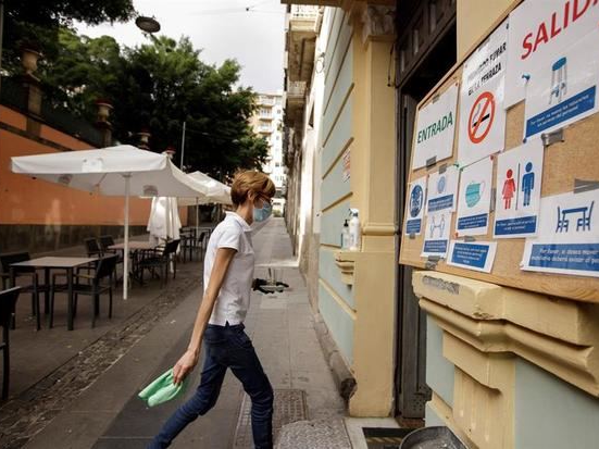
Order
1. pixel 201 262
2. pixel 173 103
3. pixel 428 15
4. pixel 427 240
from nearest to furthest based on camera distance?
pixel 427 240, pixel 428 15, pixel 201 262, pixel 173 103

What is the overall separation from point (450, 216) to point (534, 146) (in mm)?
517

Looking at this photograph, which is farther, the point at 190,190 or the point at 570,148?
the point at 190,190

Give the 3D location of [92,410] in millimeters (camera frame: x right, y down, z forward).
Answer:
(-1659, 1494, 3535)

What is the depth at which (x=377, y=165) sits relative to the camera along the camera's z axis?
11.5 ft

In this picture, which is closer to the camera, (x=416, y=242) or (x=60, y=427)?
(x=416, y=242)

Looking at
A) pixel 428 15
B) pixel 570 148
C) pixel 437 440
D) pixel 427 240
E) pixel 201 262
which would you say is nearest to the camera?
pixel 570 148

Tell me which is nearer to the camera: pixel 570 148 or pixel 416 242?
pixel 570 148

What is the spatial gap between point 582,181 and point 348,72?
3549 mm

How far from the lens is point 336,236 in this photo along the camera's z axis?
188 inches

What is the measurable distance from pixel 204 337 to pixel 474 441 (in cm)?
146

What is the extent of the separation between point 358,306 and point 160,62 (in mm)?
23212

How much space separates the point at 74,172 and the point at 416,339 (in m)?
6.00

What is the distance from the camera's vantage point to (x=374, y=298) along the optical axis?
11.6 ft

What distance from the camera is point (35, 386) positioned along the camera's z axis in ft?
13.0

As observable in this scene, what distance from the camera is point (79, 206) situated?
1563 centimetres

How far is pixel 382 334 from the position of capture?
354 cm

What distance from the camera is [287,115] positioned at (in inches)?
642

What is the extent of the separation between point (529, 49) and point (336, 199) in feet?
12.0

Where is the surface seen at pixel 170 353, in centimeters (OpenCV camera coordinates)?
(-148, 148, 503)

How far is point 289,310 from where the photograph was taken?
757cm

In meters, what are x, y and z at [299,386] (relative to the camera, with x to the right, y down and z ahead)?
(0.00, 1.53, 4.13)

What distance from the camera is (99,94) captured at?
22.6 m
